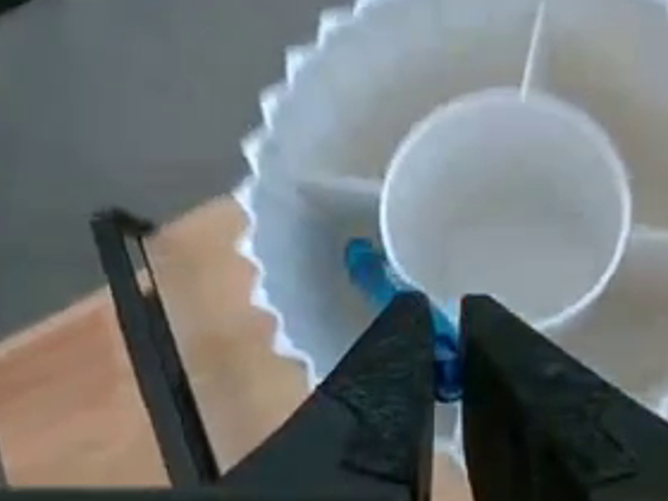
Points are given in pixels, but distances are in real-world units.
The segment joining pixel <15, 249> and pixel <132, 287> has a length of 1220 mm.
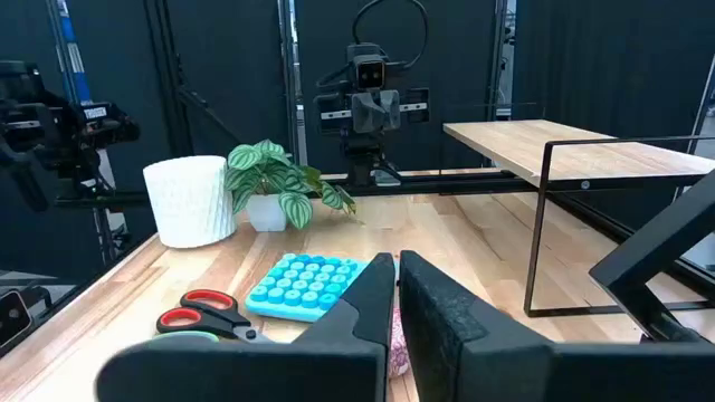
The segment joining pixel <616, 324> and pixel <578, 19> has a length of 1445 mm.
